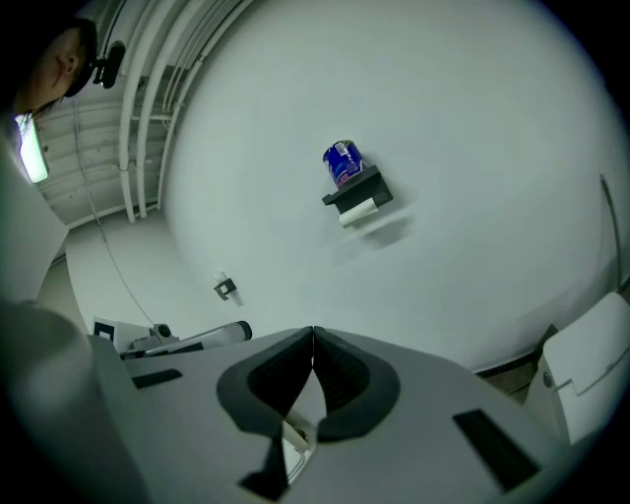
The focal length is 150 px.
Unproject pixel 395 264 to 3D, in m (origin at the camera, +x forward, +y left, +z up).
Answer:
(0.455, -0.266, -0.039)

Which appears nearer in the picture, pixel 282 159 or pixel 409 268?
pixel 409 268

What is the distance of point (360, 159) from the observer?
1.080 ft

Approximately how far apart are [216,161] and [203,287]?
1470 mm

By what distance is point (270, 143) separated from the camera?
1.701 ft

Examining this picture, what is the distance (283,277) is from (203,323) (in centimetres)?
169.5

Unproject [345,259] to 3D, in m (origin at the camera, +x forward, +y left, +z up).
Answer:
(0.541, -0.112, -0.026)

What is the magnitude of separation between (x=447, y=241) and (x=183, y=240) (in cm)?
214.9

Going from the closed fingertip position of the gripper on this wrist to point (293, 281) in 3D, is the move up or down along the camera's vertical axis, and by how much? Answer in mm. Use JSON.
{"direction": "down", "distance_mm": 86}

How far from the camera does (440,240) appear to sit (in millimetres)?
362

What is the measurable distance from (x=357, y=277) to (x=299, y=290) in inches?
12.13

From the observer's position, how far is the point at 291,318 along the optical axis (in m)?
0.827

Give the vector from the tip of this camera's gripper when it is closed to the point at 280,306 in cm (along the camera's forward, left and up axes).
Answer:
(73.2, 19.9, -26.8)

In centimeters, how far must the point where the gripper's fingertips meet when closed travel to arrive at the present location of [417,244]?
44.3

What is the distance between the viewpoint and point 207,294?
1.532 m

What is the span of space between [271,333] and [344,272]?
841 mm

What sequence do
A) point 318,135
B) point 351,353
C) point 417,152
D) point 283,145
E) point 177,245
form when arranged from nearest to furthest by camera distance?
point 351,353 < point 417,152 < point 318,135 < point 283,145 < point 177,245

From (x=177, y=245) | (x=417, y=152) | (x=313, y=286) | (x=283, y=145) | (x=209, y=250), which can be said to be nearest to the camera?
(x=417, y=152)

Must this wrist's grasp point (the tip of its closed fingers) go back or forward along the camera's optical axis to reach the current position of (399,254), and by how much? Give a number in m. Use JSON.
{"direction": "forward", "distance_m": 0.333}

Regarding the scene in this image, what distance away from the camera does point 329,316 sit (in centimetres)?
67.8

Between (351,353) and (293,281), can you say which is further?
(293,281)

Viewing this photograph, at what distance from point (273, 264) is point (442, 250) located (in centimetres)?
70.7

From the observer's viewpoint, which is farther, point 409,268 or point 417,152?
point 409,268

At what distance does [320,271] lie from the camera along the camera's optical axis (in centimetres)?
61.3

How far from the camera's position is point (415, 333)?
491 millimetres

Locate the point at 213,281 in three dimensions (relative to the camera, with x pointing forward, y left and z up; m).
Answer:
(1.249, 0.973, -0.274)

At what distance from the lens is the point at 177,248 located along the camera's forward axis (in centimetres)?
162.7
